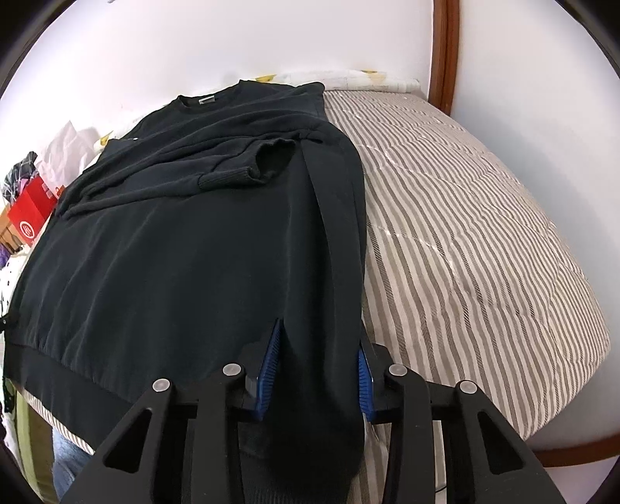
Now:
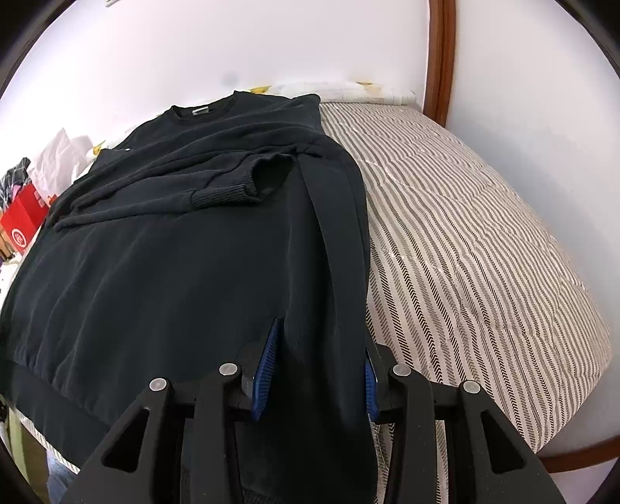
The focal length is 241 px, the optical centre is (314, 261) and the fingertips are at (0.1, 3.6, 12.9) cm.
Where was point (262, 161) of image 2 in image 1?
[265, 146]
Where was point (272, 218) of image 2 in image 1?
[274, 199]
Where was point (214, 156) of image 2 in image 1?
[221, 142]
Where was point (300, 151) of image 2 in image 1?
[302, 137]
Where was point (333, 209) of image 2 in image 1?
[331, 188]
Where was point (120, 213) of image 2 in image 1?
[130, 198]
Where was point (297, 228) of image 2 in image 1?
[296, 206]
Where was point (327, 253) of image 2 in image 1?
[326, 233]
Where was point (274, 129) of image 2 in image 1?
[278, 116]
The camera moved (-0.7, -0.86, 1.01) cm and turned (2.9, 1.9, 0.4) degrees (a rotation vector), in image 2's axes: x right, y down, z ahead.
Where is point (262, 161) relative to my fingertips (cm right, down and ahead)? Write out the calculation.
Match in image 1: (265, 146)
Lens distortion: too large to triangulate
Depth ≈ 20.0 cm
Right of the camera ≈ -4.7 cm
Down from the camera ≈ -9.0 cm
Offset = (right, down, depth) − fingertips = (-4.7, -9.0, 20.0) − (0.1, 3.6, 12.9) = (-4.8, -12.6, 7.1) cm
Would the fingertips close on that exact spot? no
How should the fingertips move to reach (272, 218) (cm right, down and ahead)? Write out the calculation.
Match in image 1: (274, 199)
Lens distortion: small
Without the rotation = (274, 199) rotated by (-2.9, -1.9, -0.4) degrees = (266, 212)
Parallax in x = 266 − 272 = -6 px, too small to triangulate
Depth ≈ 17.0 cm
Right of the camera = (x − centre x) × depth / focal length = (272 − 314) × 17.0 / 241 = -3.0 cm
Down from the camera = (y − centre y) × depth / focal length = (218 − 261) × 17.0 / 241 = -3.0 cm
Offset = (right, down, depth) − fingertips = (-3.0, -3.0, 17.0) − (0.1, 3.6, 12.9) = (-3.1, -6.6, 4.1) cm
Would the fingertips close on that exact spot? no
